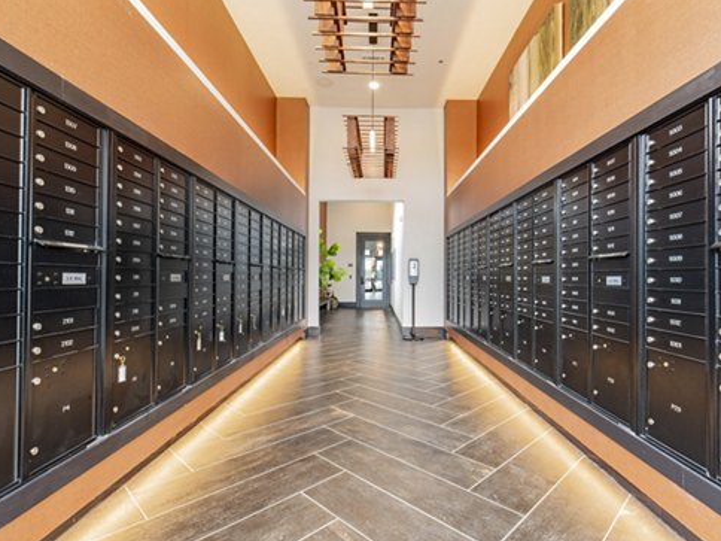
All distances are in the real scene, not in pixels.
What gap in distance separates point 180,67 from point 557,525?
2883 millimetres

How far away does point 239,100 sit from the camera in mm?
4542

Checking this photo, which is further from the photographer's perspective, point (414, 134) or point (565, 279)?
point (414, 134)

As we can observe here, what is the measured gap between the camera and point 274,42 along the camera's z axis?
475 centimetres

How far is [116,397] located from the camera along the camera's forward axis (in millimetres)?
1720

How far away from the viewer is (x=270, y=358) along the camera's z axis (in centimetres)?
420

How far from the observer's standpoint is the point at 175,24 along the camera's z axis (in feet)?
9.85

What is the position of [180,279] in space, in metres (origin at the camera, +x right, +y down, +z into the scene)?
(-1.04, 0.05, 2.28)

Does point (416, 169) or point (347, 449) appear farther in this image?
point (416, 169)

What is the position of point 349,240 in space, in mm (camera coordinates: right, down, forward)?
(-316, -931, 11855)

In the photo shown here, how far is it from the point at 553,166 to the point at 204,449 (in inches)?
104

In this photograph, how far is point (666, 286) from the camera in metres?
1.37

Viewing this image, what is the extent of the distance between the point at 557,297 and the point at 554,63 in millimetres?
2078

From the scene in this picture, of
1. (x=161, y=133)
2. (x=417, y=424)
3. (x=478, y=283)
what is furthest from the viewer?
(x=478, y=283)

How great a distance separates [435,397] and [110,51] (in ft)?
9.48

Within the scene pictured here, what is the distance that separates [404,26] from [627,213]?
2.84 meters

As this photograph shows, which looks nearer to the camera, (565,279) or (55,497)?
(55,497)

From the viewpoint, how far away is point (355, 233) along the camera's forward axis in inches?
467

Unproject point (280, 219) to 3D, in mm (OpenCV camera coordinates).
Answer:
(-944, -609, 4610)

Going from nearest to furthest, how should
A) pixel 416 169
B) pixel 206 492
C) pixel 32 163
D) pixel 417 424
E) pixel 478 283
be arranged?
pixel 32 163, pixel 206 492, pixel 417 424, pixel 478 283, pixel 416 169

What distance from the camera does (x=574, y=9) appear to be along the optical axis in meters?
2.64

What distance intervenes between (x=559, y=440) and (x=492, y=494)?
798mm

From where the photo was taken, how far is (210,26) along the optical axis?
12.2ft
